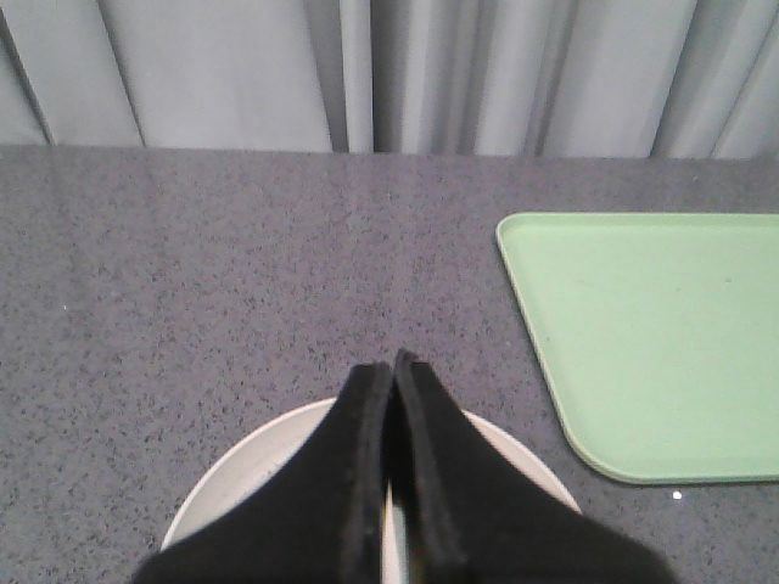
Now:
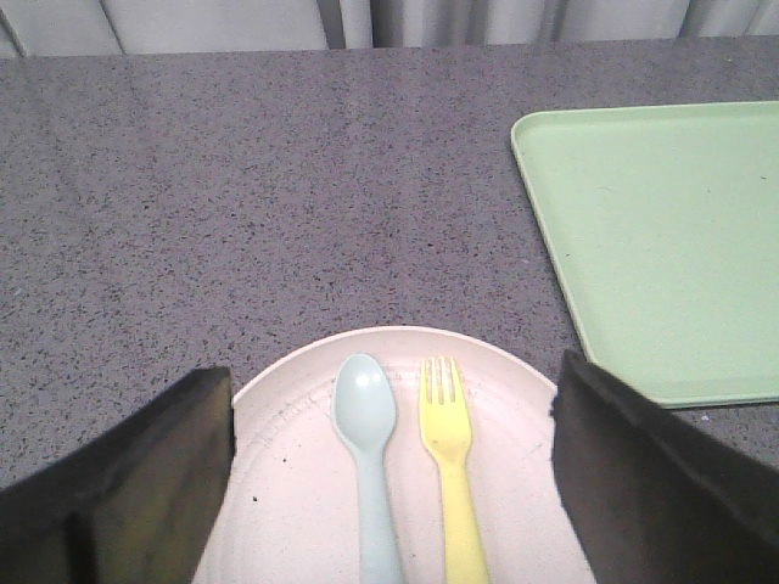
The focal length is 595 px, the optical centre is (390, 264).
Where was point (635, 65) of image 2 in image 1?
[610, 178]
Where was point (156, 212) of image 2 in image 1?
[163, 284]
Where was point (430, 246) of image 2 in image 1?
[419, 325]
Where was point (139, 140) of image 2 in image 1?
[152, 221]
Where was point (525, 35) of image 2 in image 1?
[510, 148]
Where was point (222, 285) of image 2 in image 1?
[220, 352]
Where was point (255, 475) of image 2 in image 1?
hidden
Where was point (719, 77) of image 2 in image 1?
[686, 192]
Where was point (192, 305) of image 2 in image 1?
[191, 370]
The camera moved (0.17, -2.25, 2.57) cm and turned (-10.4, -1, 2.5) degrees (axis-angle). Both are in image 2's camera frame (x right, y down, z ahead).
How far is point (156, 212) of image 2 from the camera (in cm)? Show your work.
In image 1: (163, 284)
Lens distortion: small
Without the rotation = (163, 284) rotated by (10.4, 1, -2.5) degrees = (172, 185)
Parallax in y = 185 − 212 = -27 px
Pixels from centre = 185 − 264 = -79 px
Depth = (focal length × move down − pixels from centre × move ahead) / parallax = (595 × (-2.25) − (-79) × 2.57) / (-27) = (-1338.75 − (-203.03)) / (-27) = -1135.72 / (-27) = 42.1 cm
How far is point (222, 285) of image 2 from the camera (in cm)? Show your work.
In image 1: (220, 352)
Lens distortion: small
Without the rotation = (220, 352) rotated by (10.4, 1, -2.5) degrees = (235, 250)
Parallax in y = 250 − 285 = -35 px
Pixels from centre = 250 − 264 = -14 px
Depth = (focal length × move down − pixels from centre × move ahead) / parallax = (595 × (-2.25) − (-14) × 2.57) / (-35) = (-1338.75 − (-35.98)) / (-35) = -1302.77 / (-35) = 37.2 cm
